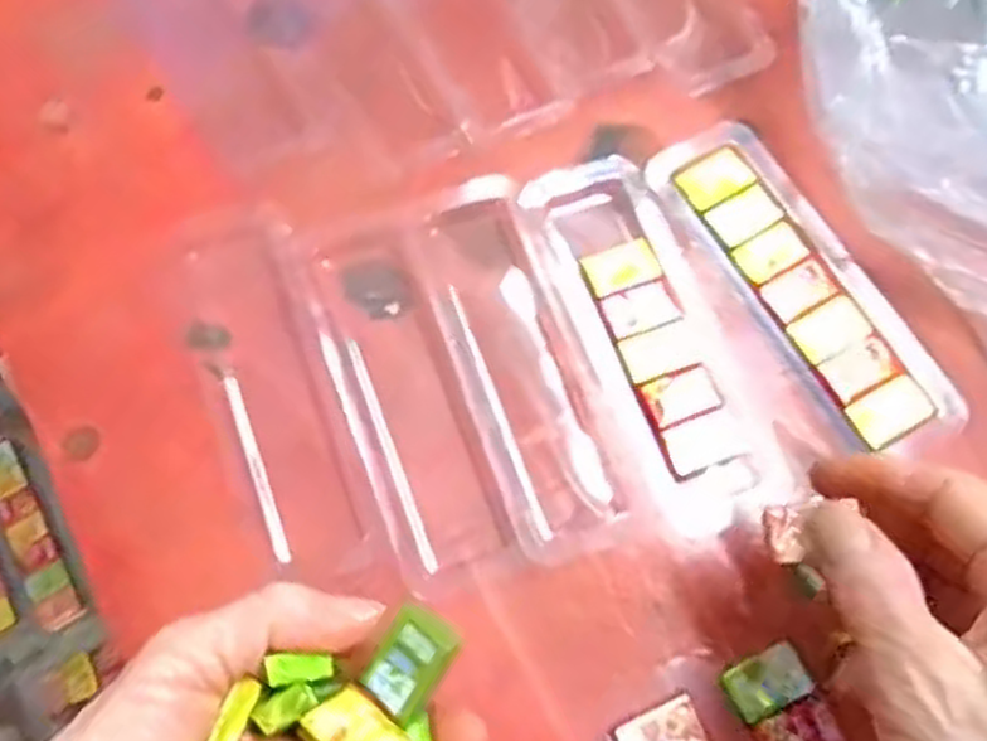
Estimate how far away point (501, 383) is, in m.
0.34
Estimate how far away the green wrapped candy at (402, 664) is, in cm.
24.5
